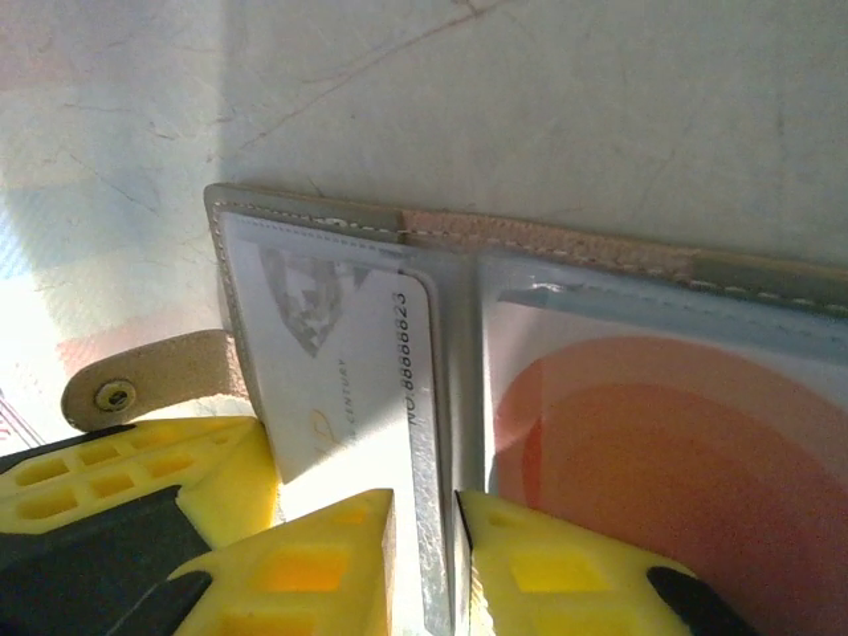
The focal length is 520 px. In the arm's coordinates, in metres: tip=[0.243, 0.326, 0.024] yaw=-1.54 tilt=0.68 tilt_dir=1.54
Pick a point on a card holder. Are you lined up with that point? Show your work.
Card holder: at (643, 391)
Spot straight below the gripper: (444, 499)
Error right in the picture ≈ 0.029 m
Error up in the picture ≈ 0.031 m
Picture right, in the arm's axes = (cos(yaw), sin(yaw)) = (cos(-1.54), sin(-1.54)) = (0.031, -1.000)
Picture up, in the arm's axes = (-sin(yaw), cos(yaw)) = (1.000, 0.031)
Move = error right * picture right + error up * picture up = 0.029 * (0.031, -1.000) + 0.031 * (1.000, 0.031) = (0.032, -0.028) m
Target = tip + move = (0.243, 0.326) + (0.032, -0.028) = (0.275, 0.298) m
Distance to move = sqrt(0.032^2 + (-0.028)^2) = 0.043 m
Lined up (within 0.02 m)? 0.043 >= 0.02, so no
